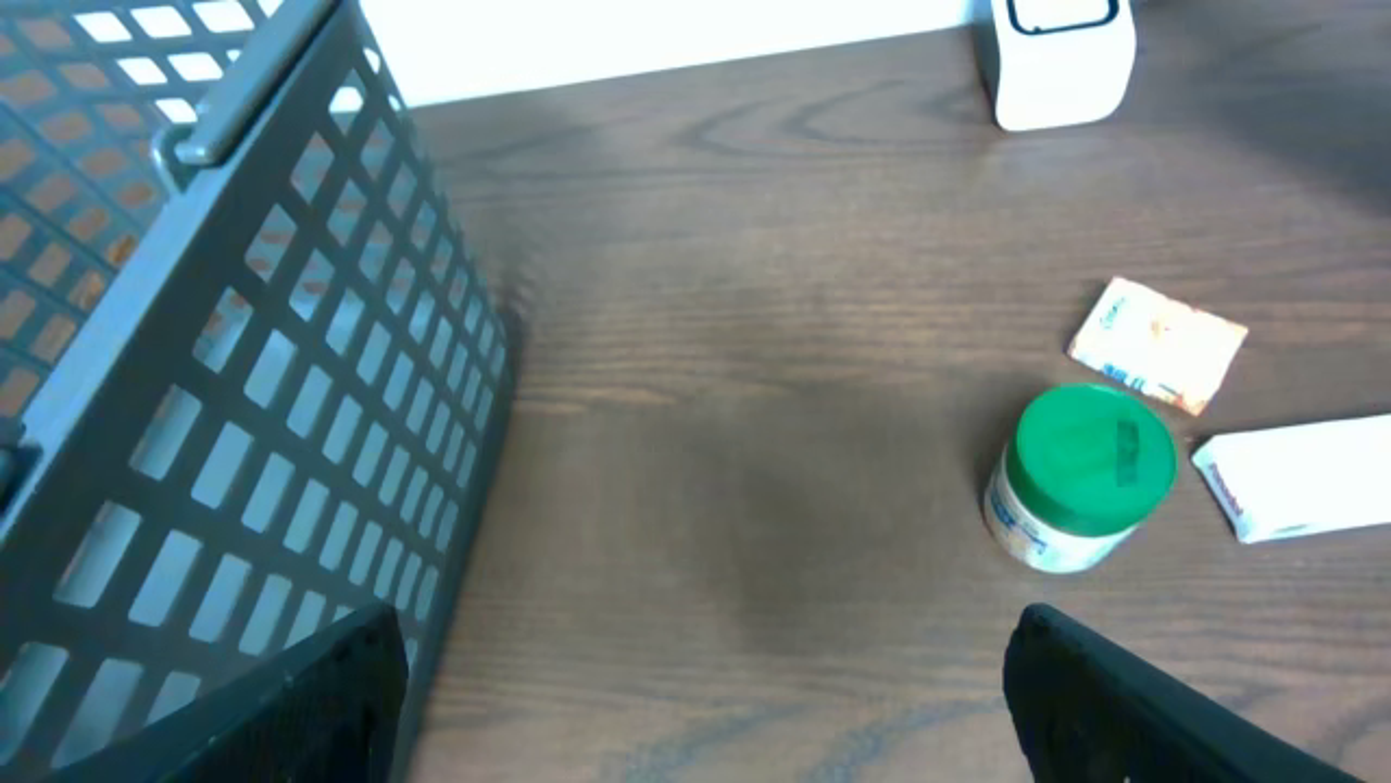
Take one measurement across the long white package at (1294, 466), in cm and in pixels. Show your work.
Real span ~ 5.6 cm
Endpoints: (1290, 426), (1303, 536)
Apparent span = sqrt((1303 - 1290)**2 + (536 - 426)**2) = 111 px
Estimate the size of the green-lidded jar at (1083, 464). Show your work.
Real span ~ 9.5 cm
Endpoints: (1003, 545), (1143, 405)
Apparent span = sqrt((1143 - 1003)**2 + (545 - 405)**2) = 198 px
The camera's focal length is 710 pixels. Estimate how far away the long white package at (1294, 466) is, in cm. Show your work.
Depth = focal length * real span / apparent span = 710 * 5.6 / 111 = 35.8 cm
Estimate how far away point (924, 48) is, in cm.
58.3
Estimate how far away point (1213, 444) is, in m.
0.36
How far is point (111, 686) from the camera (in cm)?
18.5
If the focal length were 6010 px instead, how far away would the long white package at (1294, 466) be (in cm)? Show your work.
Depth = focal length * real span / apparent span = 6010 * 5.6 / 111 = 303.2 cm
